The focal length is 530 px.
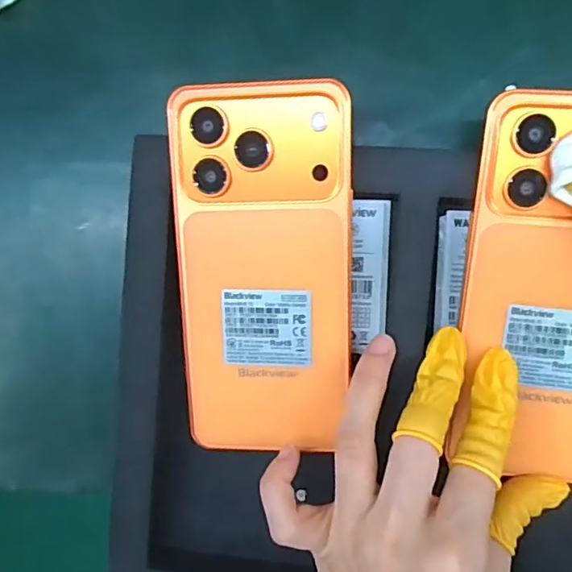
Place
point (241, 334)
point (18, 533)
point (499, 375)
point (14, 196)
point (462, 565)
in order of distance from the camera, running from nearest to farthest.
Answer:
1. point (462, 565)
2. point (499, 375)
3. point (241, 334)
4. point (14, 196)
5. point (18, 533)

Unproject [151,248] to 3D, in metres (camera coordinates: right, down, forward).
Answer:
(-0.061, -0.017, 0.241)

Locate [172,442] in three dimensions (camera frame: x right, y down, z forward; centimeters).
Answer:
(-5.4, 7.5, 25.3)

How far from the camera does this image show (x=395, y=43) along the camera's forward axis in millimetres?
255

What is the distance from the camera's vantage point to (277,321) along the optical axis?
0.24 m

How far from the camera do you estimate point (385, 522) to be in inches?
7.74

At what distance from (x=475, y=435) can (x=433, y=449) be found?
0.02 metres

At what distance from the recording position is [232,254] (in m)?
0.23

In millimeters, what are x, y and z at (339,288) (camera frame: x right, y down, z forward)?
(23, 1, 231)

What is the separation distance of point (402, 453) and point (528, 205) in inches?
4.34

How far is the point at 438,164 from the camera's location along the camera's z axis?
226mm

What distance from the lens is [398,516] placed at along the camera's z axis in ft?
0.64

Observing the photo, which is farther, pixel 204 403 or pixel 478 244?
pixel 204 403

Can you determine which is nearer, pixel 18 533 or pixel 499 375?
pixel 499 375

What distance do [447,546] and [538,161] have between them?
14.8 cm

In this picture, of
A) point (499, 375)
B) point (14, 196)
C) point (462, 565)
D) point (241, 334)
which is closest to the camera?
point (462, 565)

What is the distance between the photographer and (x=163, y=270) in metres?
0.24

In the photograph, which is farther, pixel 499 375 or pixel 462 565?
pixel 499 375

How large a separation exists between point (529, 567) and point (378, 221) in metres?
0.17

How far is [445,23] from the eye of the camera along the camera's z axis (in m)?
0.25

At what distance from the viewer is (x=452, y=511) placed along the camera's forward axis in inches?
7.69

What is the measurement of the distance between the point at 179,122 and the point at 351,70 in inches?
3.60

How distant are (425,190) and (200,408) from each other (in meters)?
0.14
